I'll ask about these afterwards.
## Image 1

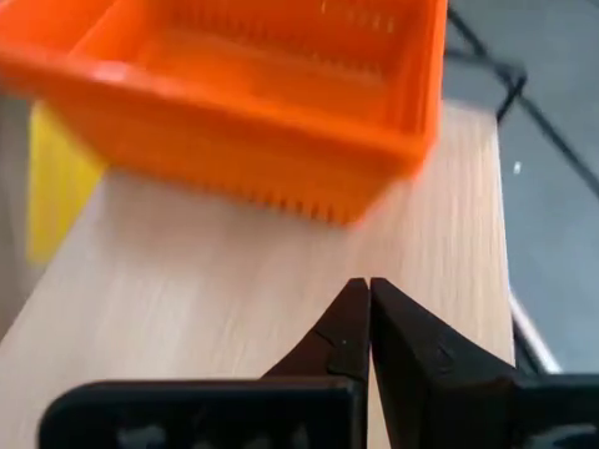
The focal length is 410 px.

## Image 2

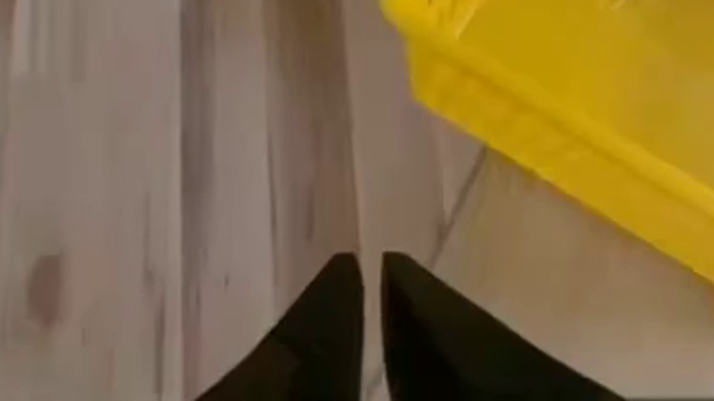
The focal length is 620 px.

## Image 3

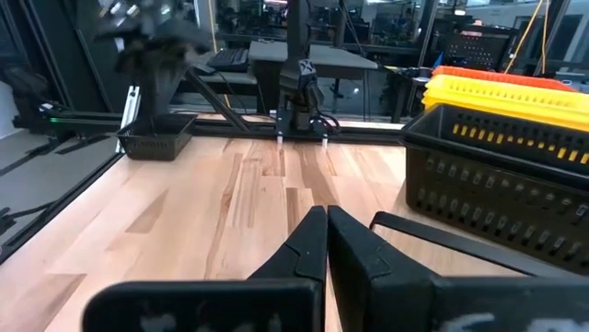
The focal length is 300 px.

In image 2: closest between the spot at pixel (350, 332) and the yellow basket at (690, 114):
The spot at pixel (350, 332)
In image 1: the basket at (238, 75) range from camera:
9.0 inches
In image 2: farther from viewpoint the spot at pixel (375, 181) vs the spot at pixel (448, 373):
The spot at pixel (375, 181)
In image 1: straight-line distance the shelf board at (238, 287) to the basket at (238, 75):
4.8 inches
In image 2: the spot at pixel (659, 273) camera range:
12.9 inches
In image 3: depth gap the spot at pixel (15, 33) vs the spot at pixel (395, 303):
85.4 inches
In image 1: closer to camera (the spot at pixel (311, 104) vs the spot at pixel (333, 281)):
The spot at pixel (333, 281)
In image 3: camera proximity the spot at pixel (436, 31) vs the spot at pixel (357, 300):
The spot at pixel (357, 300)
